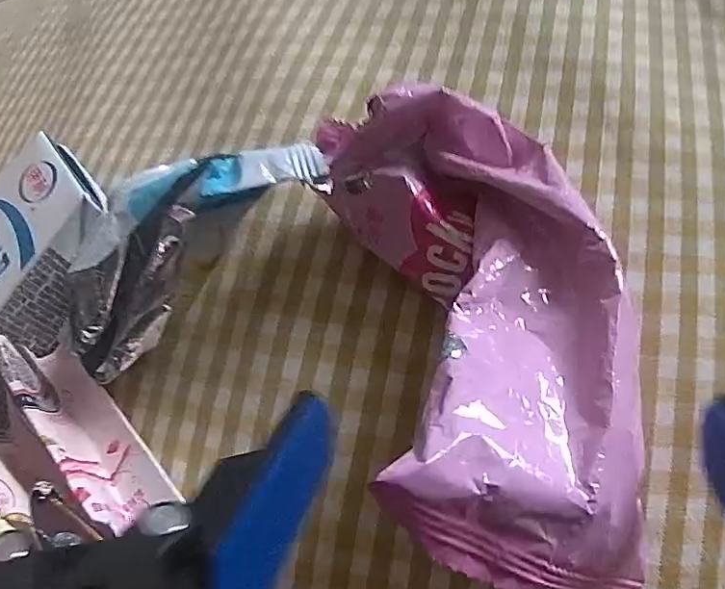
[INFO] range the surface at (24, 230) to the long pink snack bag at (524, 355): 16.3 centimeters
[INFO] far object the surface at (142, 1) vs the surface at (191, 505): the surface at (142, 1)
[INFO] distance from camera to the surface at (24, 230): 17.6 centimeters
